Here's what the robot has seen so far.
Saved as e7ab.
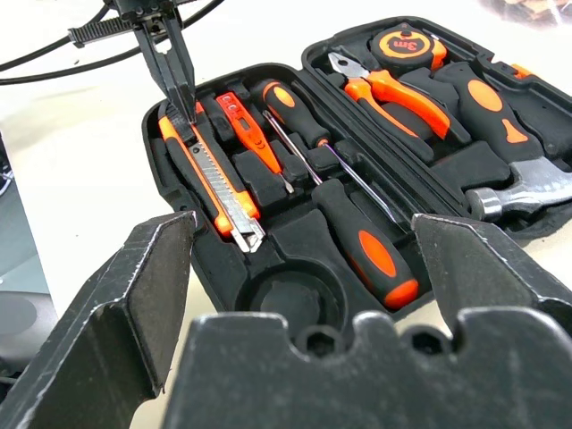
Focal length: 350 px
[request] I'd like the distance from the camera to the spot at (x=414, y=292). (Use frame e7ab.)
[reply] 7 inches.
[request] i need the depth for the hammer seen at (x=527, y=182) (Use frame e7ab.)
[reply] 8 inches.
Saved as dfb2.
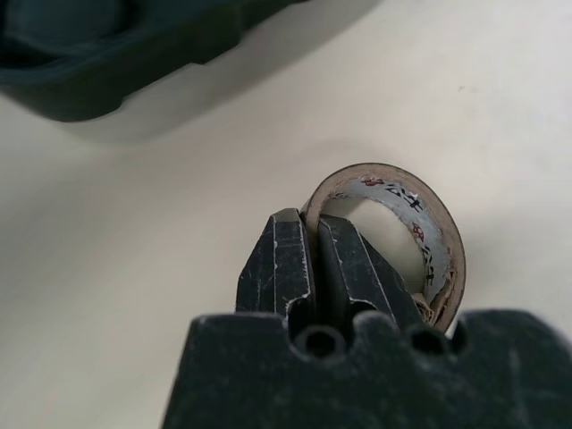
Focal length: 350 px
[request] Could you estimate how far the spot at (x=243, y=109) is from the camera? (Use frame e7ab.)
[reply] 11 inches.
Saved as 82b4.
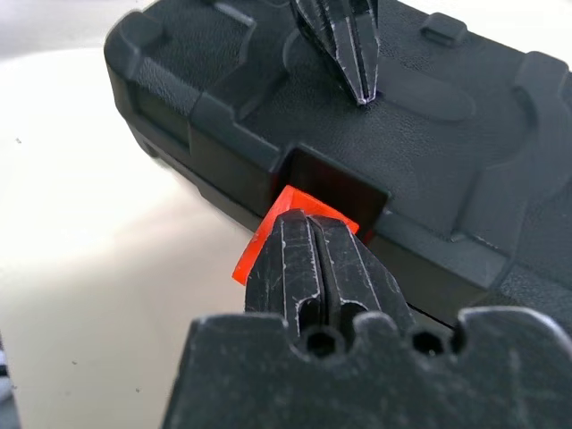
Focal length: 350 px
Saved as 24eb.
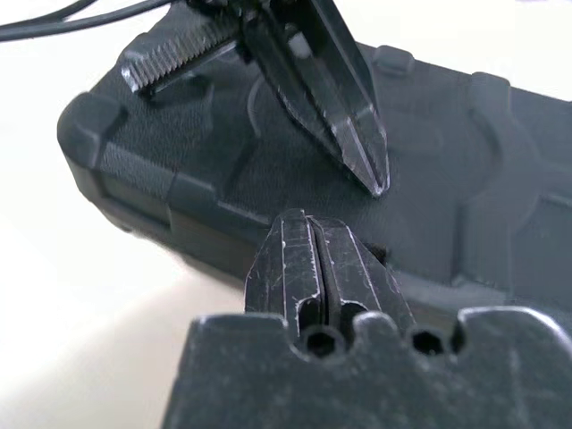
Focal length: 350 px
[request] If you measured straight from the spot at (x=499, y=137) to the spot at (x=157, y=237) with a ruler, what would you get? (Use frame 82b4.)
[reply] 6 inches.
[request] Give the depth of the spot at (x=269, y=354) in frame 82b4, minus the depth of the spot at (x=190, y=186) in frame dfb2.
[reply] -2 inches.
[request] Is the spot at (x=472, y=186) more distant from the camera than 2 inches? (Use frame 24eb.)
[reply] Yes.
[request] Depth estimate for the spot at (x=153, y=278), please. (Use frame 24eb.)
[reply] 6 inches.
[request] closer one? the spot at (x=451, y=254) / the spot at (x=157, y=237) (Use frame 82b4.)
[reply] The spot at (x=451, y=254).
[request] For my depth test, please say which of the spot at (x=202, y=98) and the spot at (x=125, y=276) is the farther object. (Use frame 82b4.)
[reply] The spot at (x=125, y=276).
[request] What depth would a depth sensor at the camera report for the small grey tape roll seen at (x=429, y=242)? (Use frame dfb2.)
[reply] 4 inches.
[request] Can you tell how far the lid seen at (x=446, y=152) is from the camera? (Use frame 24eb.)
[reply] 6 inches.
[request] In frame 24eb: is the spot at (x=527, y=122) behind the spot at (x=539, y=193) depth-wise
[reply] Yes.
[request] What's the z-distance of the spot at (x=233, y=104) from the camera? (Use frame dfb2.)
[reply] 4 inches.
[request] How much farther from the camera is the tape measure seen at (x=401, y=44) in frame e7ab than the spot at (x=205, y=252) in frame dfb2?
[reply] 8 inches.
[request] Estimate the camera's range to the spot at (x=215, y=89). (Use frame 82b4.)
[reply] 5 inches.
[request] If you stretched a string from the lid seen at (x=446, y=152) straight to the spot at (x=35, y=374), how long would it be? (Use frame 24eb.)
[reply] 7 inches.
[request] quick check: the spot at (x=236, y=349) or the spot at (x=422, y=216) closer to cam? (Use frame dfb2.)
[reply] The spot at (x=236, y=349).
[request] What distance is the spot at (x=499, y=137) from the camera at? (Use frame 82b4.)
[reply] 5 inches.
